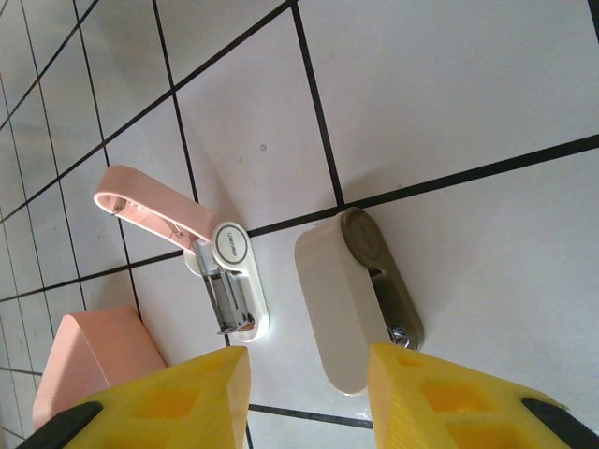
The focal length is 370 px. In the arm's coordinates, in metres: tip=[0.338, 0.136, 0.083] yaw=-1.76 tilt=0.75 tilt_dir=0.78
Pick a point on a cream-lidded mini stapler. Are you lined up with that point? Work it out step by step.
Cream-lidded mini stapler: at (358, 301)
Spot straight below the gripper: (382, 320)
Offset right in the image ≈ -0.007 m
Offset up in the image ≈ 0.007 m
Image right, in the arm's axes = (cos(yaw), sin(yaw)) = (cos(-1.76), sin(-1.76)) = (-0.188, -0.982)
Image up, in the arm's axes = (-sin(yaw), cos(yaw)) = (0.982, -0.188)
Move = offset right × image right + offset up × image up = -0.007 × (-0.188, -0.982) + 0.007 × (0.982, -0.188) = (0.008, 0.006) m
Goal = tip + move = (0.338, 0.136) + (0.008, 0.006) = (0.346, 0.142) m
Distance to move = √(0.008² + 0.006²) = 0.010 m
Lined up (within 0.02 m)? 0.010 < 0.02, so yes
